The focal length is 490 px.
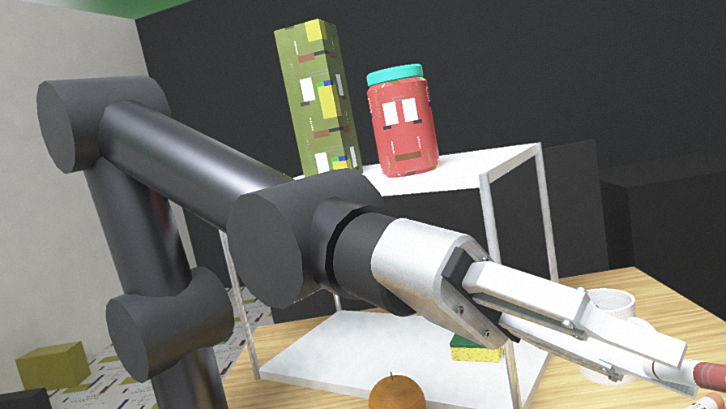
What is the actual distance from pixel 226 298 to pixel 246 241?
0.19m

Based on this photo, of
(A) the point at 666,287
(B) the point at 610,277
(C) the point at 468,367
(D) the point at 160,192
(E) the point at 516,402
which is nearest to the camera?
(D) the point at 160,192

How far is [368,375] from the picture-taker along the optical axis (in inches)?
27.40

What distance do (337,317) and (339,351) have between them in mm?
144

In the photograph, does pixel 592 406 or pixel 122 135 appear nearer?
pixel 122 135

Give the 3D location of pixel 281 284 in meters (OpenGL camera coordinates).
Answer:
(-0.061, -0.060, -0.369)

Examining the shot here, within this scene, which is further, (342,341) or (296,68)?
(342,341)

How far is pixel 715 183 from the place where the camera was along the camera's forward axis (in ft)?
6.96

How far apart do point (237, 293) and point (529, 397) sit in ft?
1.43

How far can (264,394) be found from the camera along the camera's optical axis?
0.72m

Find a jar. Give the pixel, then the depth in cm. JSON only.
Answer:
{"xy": [403, 121], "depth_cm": 57.7}

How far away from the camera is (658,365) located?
0.704ft

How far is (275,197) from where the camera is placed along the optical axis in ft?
1.18

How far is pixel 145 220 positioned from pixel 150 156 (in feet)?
0.29

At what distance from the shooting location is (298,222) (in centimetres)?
34.9

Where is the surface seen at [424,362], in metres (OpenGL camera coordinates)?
(0.089, -0.226, -0.702)

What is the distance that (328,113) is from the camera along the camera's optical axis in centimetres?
66.1

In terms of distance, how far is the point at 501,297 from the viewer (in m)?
0.23

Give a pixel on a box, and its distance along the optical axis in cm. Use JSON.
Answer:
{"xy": [318, 97], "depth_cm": 66.1}
